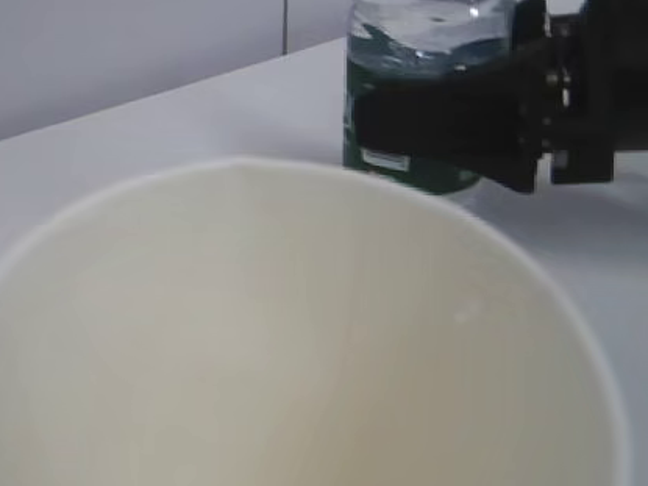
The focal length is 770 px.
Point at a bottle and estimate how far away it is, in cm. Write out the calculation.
Position in the image: (430, 33)
Edge pixels: (347, 42), (480, 63)
Span in pixels = √((480 − 347)² + (63 − 42)²) = 135 px
True span ≈ 5.4 cm
Depth = focal length × true span / span in pixels = 770 × 5.4 / 135 = 30.8 cm
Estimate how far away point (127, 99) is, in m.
0.477
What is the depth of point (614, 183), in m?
0.386
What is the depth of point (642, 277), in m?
0.326
